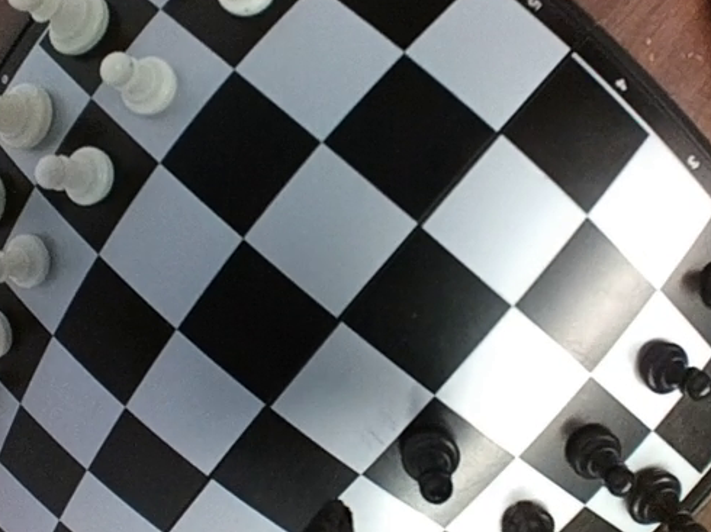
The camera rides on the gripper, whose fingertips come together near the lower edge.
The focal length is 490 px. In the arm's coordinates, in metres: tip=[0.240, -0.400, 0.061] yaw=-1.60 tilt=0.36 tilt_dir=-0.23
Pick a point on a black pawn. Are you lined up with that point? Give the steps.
Black pawn: at (666, 371)
Spot straight below the gripper: (423, 483)
Error right in the picture ≈ 0.069 m
Error up in the picture ≈ 0.022 m
Picture right, in the arm's axes = (cos(yaw), sin(yaw)) = (cos(-1.60), sin(-1.60)) = (-0.029, -1.000)
Picture up, in the arm's axes = (-sin(yaw), cos(yaw)) = (1.000, -0.029)
Move = error right × picture right + error up × picture up = 0.069 × (-0.029, -1.000) + 0.022 × (1.000, -0.029) = (0.020, -0.070) m
Target = tip + move = (0.240, -0.400) + (0.020, -0.070) = (0.260, -0.470) m
Distance to move = √(0.020² + (-0.070)²) = 0.073 m
Lined up (within 0.02 m)? 0.073 ≥ 0.02, so no
